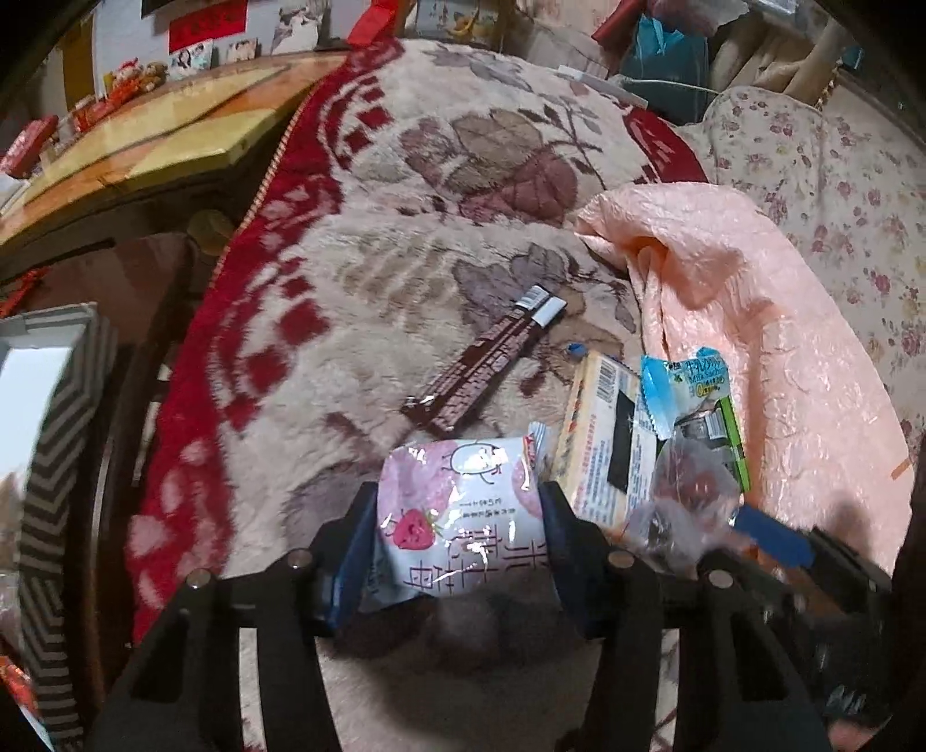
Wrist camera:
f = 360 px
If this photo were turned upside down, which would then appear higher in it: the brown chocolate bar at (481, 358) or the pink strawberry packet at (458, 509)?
the pink strawberry packet
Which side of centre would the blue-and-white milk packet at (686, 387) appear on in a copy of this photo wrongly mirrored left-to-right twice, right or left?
right
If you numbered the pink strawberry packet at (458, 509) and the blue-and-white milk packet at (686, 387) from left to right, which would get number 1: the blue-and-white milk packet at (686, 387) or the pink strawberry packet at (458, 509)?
the pink strawberry packet
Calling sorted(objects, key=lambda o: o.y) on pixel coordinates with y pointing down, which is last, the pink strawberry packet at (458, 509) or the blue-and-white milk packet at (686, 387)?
the pink strawberry packet
